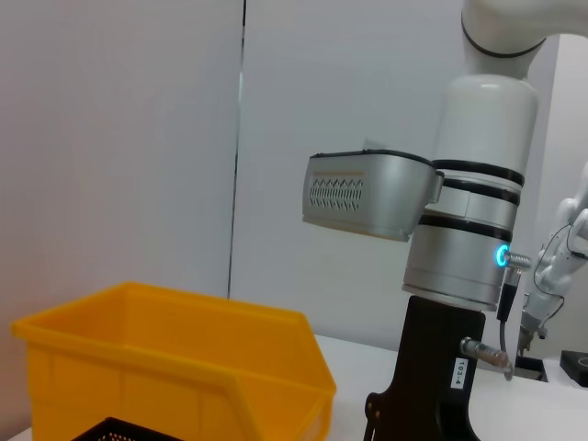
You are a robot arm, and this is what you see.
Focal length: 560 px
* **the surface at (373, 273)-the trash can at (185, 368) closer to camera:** the trash can at (185, 368)
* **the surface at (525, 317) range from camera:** 184 cm
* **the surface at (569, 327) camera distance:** 220 cm
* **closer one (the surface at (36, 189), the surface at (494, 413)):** the surface at (36, 189)
